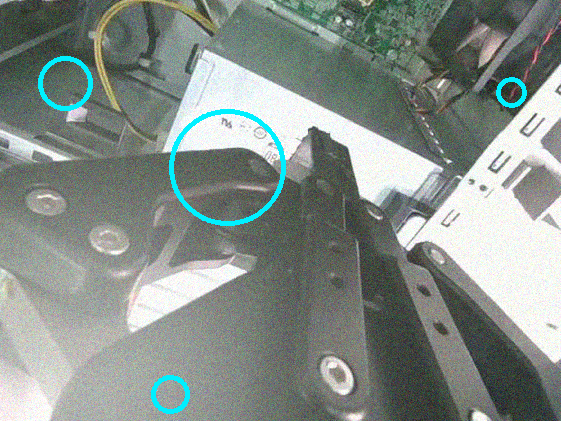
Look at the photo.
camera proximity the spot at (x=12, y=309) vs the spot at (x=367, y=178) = the spot at (x=12, y=309)
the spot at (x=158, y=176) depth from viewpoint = 3.8 in
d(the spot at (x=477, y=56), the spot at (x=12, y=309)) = 9.3 in
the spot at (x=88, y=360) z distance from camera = 2.5 in
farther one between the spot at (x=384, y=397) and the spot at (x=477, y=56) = the spot at (x=477, y=56)
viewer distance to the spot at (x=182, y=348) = 2.7 in
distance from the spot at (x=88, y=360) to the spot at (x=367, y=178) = 7.4 in
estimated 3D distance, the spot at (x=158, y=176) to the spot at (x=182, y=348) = 1.6 in
